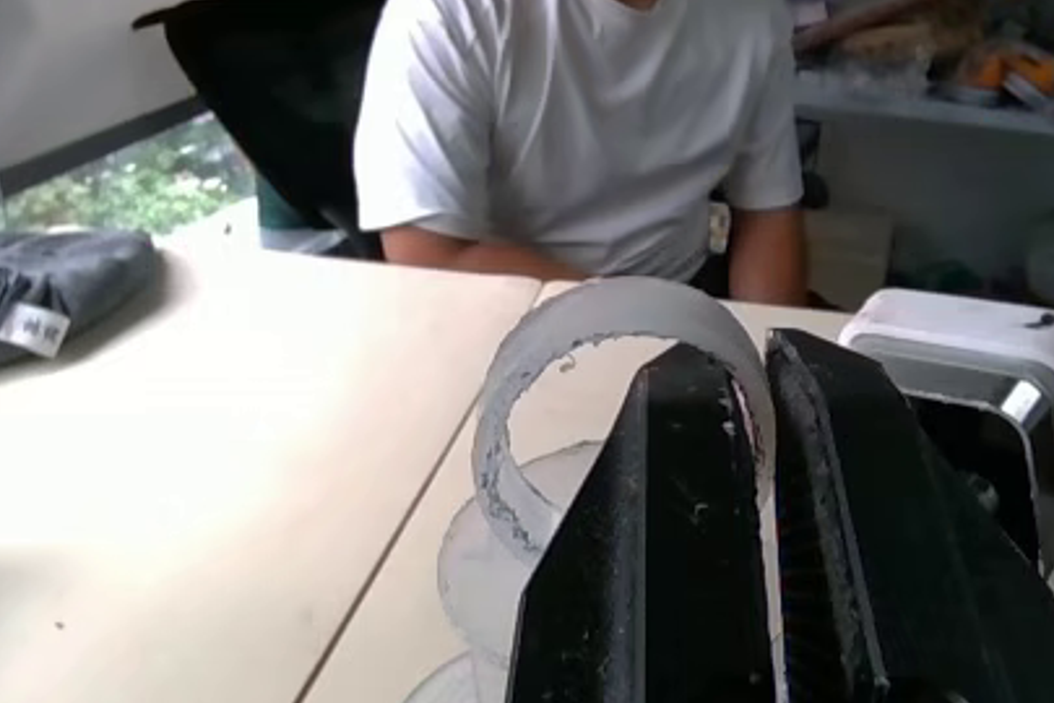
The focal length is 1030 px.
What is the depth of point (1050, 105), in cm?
146.1
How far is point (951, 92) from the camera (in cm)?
150.4
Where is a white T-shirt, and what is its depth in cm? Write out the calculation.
Pixel: (560, 121)
Edge pixels: (372, 45), (791, 125)
Apparent span = √((791 - 372)² + (125 - 45)²) = 427 px
True span ≈ 44.7 cm
Depth = focal length · true span / apparent span = 1030 · 44.7 / 427 = 107.8 cm
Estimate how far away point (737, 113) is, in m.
1.068
